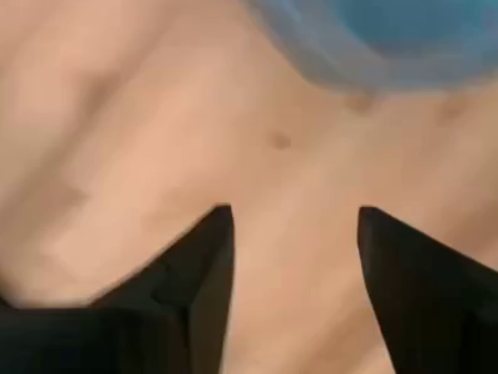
Q: fingertips to the light blue bag seen at column 427, row 21 under 30in? Reply YES or NO.
A: YES.
